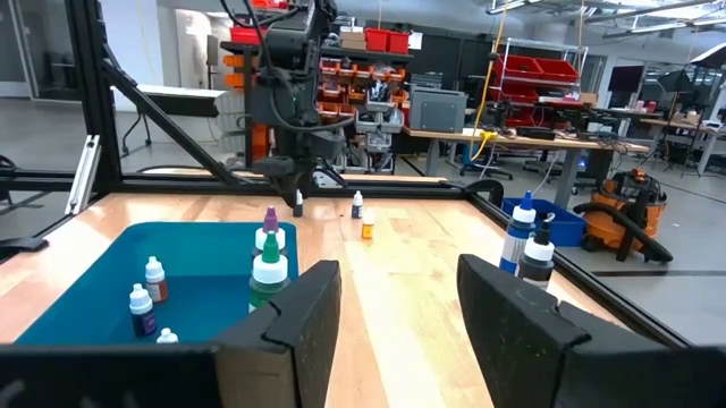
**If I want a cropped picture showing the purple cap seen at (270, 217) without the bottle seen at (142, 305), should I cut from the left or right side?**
left

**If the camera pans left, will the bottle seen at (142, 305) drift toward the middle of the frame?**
yes

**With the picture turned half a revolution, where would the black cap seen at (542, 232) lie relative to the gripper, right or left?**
left

